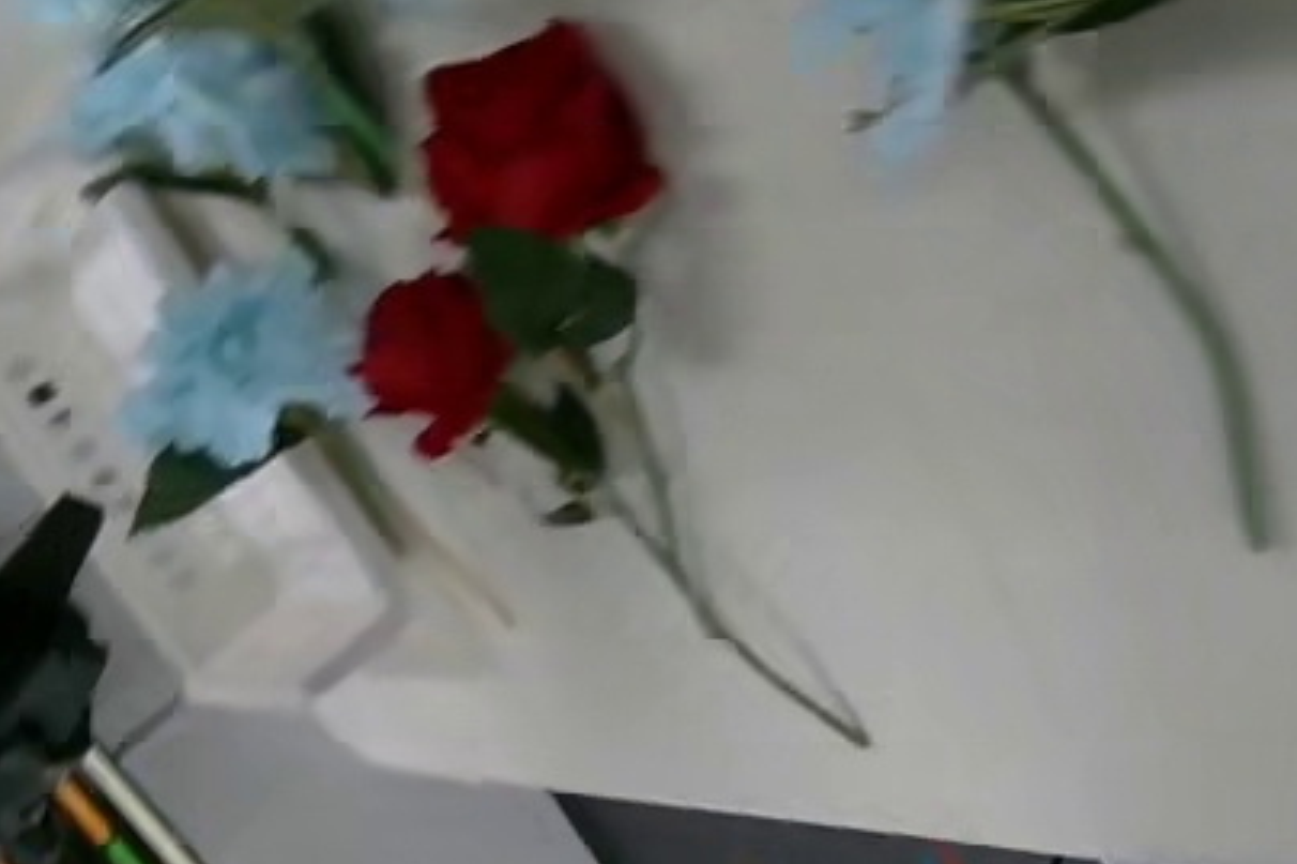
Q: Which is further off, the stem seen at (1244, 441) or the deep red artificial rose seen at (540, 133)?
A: deep red artificial rose
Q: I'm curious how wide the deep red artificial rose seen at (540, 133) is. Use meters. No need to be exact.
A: 0.07
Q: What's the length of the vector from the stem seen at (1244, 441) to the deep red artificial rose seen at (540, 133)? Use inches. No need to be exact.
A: 10
